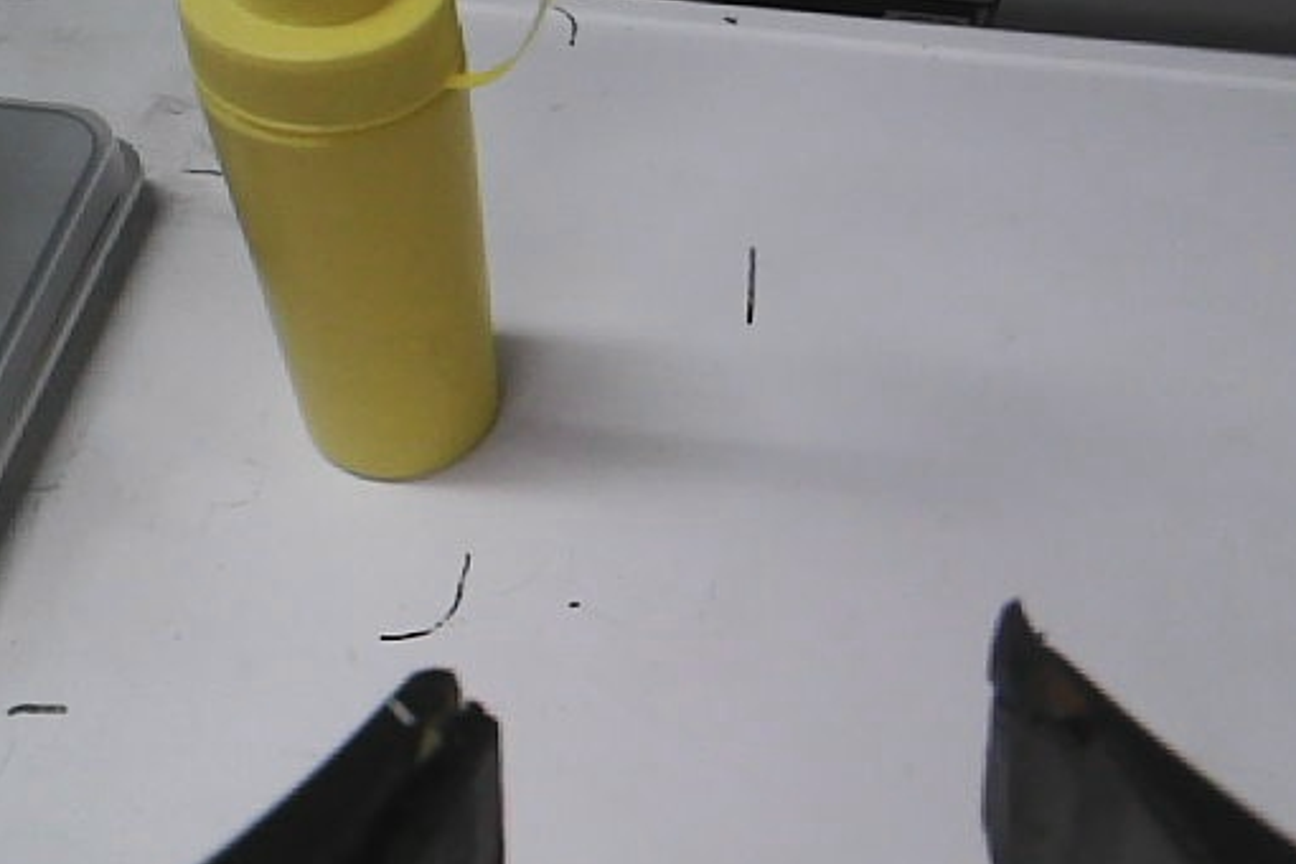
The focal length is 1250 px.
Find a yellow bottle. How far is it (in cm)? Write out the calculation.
Pixel: (321, 19)
Opposite edges: (229, 180), (470, 120)
Span in the image = sqrt((470 - 229)**2 + (180 - 120)**2) = 248 px
Physical span ~ 5.9 cm
Distance = focal length * physical span / span in the image = 1250 * 5.9 / 248 = 29.7 cm
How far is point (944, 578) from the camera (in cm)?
39.4
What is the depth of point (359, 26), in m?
0.274
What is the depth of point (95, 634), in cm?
35.8
